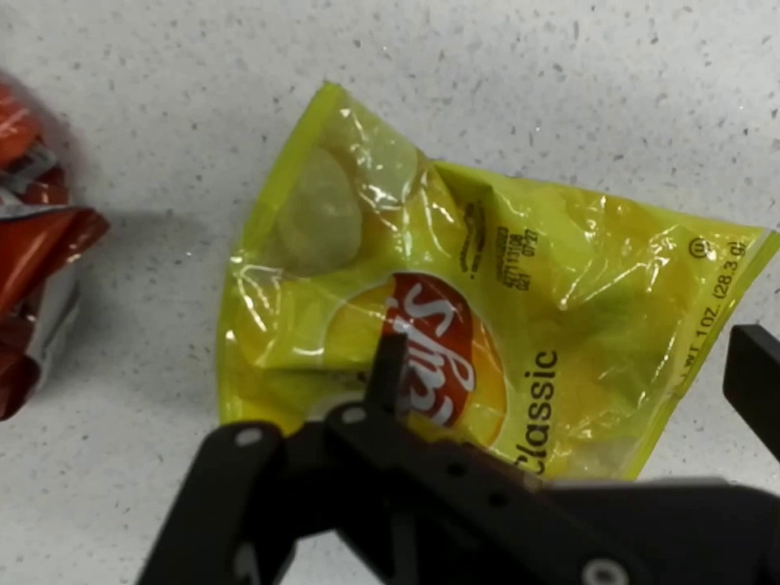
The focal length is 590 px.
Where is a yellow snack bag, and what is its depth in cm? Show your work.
Pixel: (558, 289)
Edge pixels: (241, 240), (685, 388)
Apparent span = √((685 - 241)² + (388 - 240)²) = 468 px
Actual span ≈ 14.6 cm
Distance = focal length · actual span / apparent span = 590 · 14.6 / 468 = 18.4 cm
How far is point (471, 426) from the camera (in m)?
0.170
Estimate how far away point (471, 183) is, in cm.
17.9
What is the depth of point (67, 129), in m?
0.188
